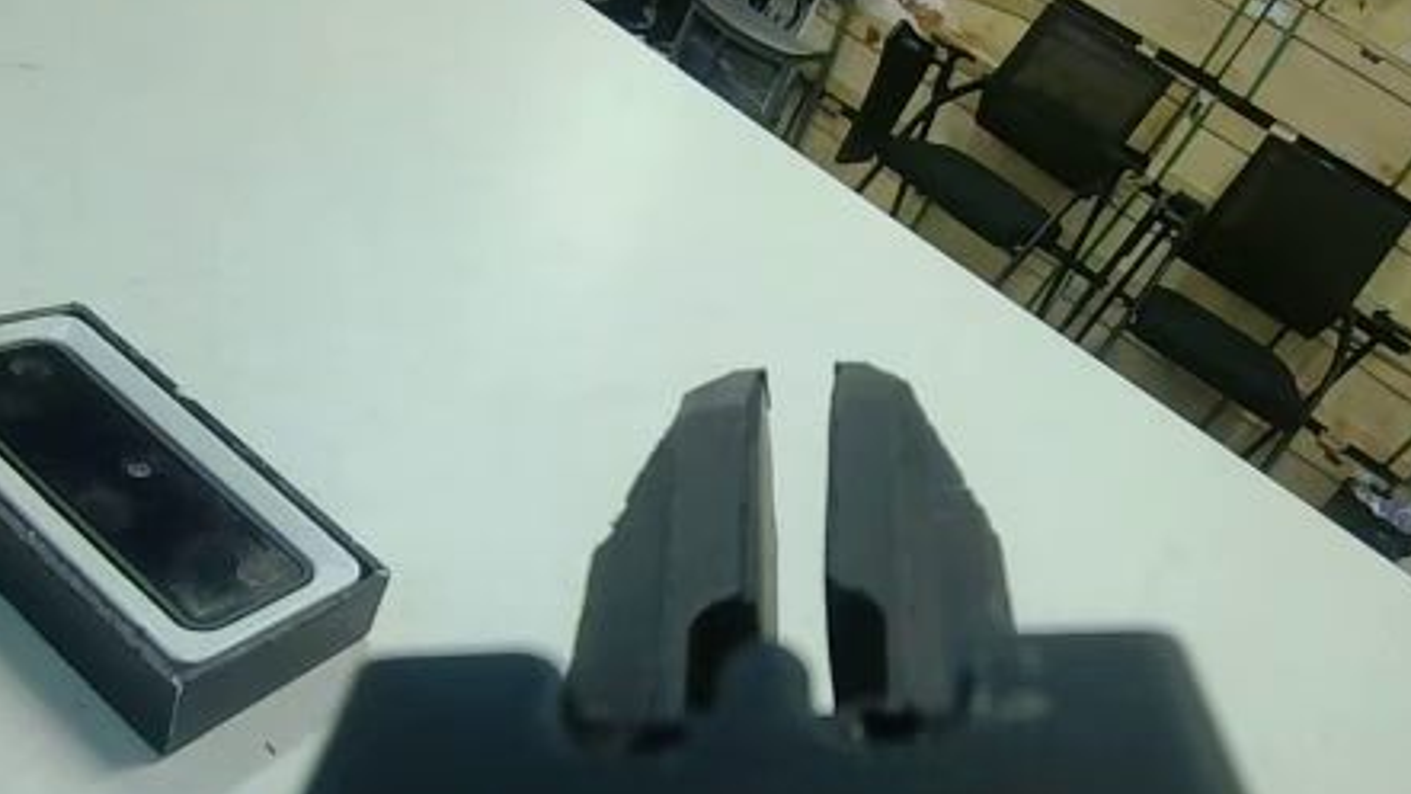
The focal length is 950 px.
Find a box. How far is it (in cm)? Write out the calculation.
Position in the image: (174, 568)
Edge pixels: (6, 594), (196, 403)
Size in the image = √((196 − 6)² + (594 − 403)²) = 269 px
Real size ≈ 5.3 cm
Distance = focal length × real size / size in the image = 950 × 5.3 / 269 = 18.7 cm
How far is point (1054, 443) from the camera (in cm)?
49.7
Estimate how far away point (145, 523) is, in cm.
18.8
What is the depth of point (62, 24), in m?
0.363
